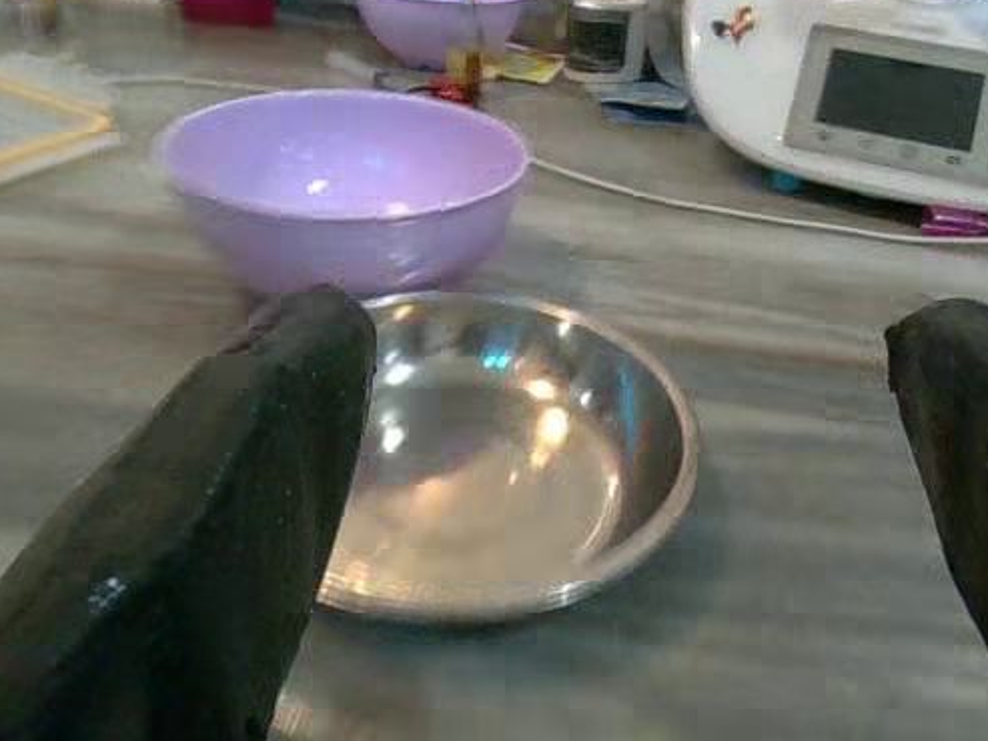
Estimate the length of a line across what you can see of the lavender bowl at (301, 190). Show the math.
True span ≈ 11.7 cm
Edges: (167, 185), (516, 199)
Span in the image = √((516 − 167)² + (199 − 185)²) = 349 px
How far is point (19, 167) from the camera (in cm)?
41.1
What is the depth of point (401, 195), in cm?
36.3
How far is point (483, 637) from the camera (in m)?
0.197
